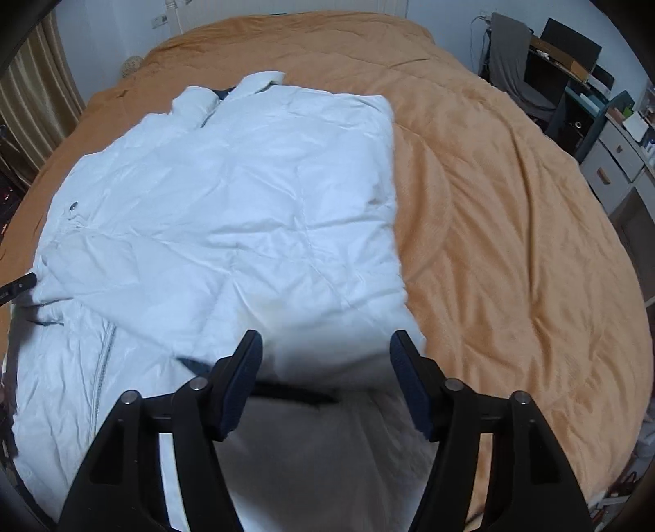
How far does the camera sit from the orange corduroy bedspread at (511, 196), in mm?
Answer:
Close to 244 mm.
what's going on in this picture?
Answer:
a black two-fingered gripper is over a white puffy jacket spread on a bed with an orange cover, with a desk area in the far corner of the room.
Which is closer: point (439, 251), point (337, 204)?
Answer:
Point (337, 204), it seems.
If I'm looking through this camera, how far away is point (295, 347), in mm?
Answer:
133 mm, roughly.
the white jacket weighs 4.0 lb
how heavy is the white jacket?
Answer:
the white jacket weighs 4.0 lb.
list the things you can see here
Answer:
a white padded jacket, an orange bedspread, black gripper fingers, a gold curtain, a desk with drawers, a dark monitor and a chair with grey fabric over it.
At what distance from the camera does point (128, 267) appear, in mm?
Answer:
Approximately 145 mm.
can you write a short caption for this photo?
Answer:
a robot gripper hovers over a white puffy jacket laid out on an orange bedspread.
